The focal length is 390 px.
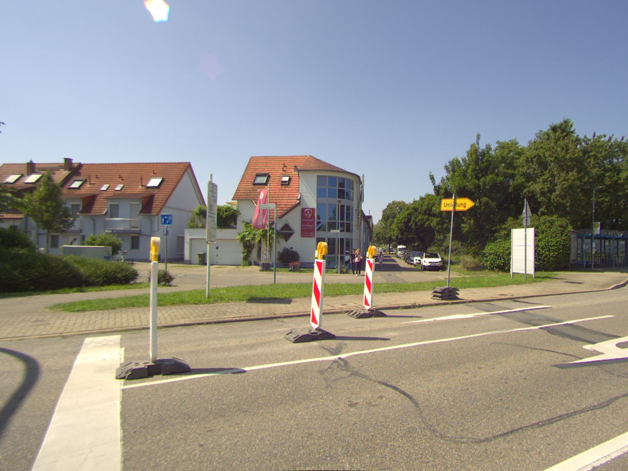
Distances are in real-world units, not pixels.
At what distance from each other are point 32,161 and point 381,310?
46414 millimetres

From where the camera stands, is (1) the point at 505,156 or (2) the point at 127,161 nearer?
(1) the point at 505,156

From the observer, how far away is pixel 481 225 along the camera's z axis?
28.8 meters

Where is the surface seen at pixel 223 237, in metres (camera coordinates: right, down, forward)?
(-8.04, 0.19, 34.90)

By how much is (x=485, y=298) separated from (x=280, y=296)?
610 centimetres

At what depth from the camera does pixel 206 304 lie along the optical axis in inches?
368

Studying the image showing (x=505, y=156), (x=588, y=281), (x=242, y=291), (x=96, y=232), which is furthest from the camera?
(x=96, y=232)

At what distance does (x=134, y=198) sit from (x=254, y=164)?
11252 millimetres

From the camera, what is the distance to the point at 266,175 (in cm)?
3607

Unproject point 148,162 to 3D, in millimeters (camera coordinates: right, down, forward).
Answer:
(-17495, -7424, 41574)

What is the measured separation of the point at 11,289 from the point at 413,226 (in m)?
32.1

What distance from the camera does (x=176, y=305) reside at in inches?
363

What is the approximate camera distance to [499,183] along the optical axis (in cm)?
2717

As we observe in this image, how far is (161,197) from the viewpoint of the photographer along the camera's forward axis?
36.7 m

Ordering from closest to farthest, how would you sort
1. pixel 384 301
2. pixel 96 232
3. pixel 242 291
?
pixel 384 301 < pixel 242 291 < pixel 96 232

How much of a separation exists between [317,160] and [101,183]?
2216cm

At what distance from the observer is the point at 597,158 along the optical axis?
31048 mm

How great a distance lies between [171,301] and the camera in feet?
31.4

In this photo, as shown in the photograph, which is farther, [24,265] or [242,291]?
[24,265]

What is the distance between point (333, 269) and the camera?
28.0 metres

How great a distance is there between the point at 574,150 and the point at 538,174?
96.7 inches

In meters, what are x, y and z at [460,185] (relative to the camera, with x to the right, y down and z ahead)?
(10.57, -3.48, 27.46)
